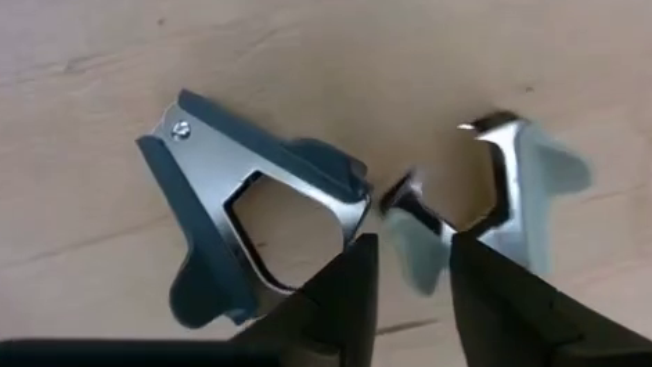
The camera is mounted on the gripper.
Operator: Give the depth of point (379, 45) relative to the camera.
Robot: approx. 12.1 cm
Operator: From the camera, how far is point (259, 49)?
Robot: approx. 12.0 cm
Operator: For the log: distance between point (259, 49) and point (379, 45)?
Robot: approx. 3.2 cm
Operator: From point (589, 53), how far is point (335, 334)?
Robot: approx. 11.5 cm
